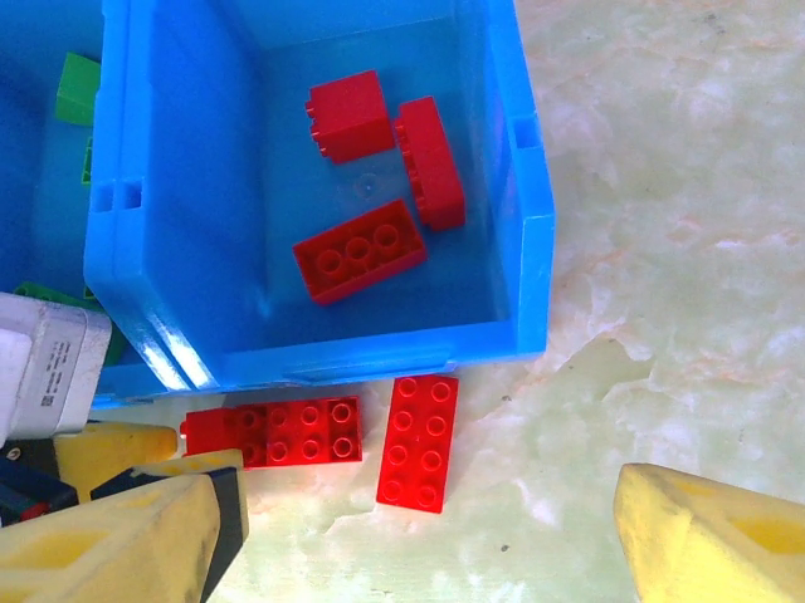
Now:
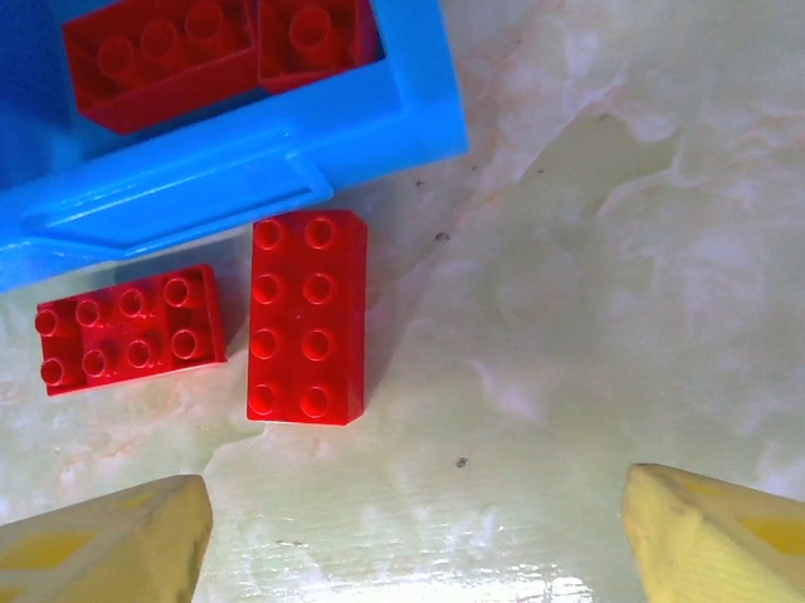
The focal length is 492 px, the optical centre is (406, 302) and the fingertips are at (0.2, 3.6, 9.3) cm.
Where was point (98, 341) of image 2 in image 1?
[280, 436]
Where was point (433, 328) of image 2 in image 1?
[494, 456]
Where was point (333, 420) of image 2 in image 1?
[436, 510]
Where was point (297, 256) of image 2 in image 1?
[424, 404]
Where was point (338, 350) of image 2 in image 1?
[443, 465]
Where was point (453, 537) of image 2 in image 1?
[494, 599]
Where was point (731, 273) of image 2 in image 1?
[679, 448]
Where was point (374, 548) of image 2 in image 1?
[439, 600]
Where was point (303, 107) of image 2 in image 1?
[463, 336]
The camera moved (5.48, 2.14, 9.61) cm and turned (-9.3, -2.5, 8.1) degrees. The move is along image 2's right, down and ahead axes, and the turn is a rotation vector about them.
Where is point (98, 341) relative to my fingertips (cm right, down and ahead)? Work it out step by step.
Same point in image 1: (280, 436)
Lens distortion: small
Without the rotation = (280, 436) rotated by (9.3, 2.5, -8.1) degrees = (320, 367)
Disparity in x = 320 − 98 = 222 px
Pixels from centre = 320 − 406 = -86 px
Depth = (focal length × move right − pixels from centre × move ahead) / disparity = (492 × 5.48 − (-86) × 9.61) / 222 = (2696.16 − (-826.46)) / 222 = 3522.62 / 222 = 15.9 cm
Right of the camera ≈ -10.1 cm
Down from the camera ≈ 1.3 cm
From the fingertips = (right, down, depth) − fingertips = (-10.1, 1.3, 15.9) − (0.2, 3.6, 9.3) = (-10.3, -2.3, 6.6) cm
Between the fingers? no
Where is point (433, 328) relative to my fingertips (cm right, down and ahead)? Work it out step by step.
Same point in image 1: (494, 456)
Lens distortion: small
Without the rotation = (494, 456) rotated by (9.3, 2.5, -8.1) degrees = (528, 358)
Disparity in x = 528 − 433 = 95 px
Pixels from centre = 528 − 406 = 122 px
Depth = (focal length × move right − pixels from centre × move ahead) / disparity = (492 × 5.48 − 122 × 9.61) / 95 = (2696.16 − 1172.42) / 95 = 1523.74 / 95 = 16.0 cm
Right of the camera = (x − centre x) × depth / focal length = (433 − 406) × 16.0 / 492 = 0.9 cm
Down from the camera = (y − centre y) × depth / focal length = (328 − 302) × 16.0 / 492 = 0.8 cm
From the fingertips = (right, down, depth) − fingertips = (0.9, 0.8, 16.0) − (0.2, 3.6, 9.3) = (0.7, -2.8, 6.7) cm
Between the fingers? no
